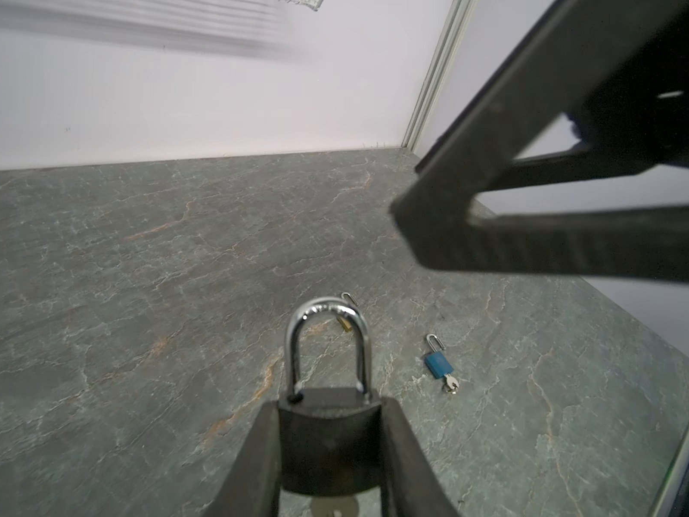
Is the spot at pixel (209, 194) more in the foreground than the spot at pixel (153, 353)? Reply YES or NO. NO
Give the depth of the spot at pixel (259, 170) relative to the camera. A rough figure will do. about 56 cm
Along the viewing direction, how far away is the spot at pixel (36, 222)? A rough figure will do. about 34 cm
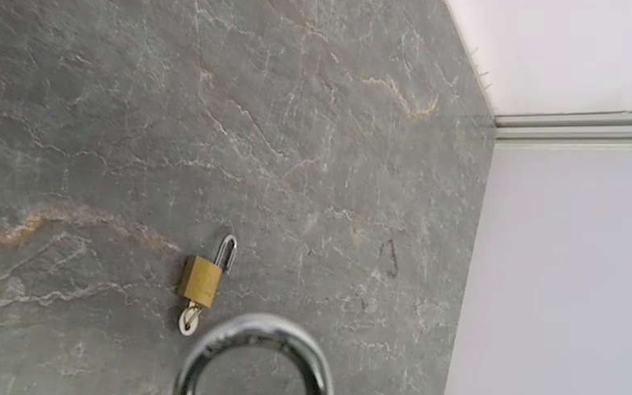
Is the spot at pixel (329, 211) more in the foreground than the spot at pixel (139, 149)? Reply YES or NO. NO
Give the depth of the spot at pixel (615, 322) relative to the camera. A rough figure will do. about 73 cm
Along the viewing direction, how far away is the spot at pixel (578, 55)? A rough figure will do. about 74 cm
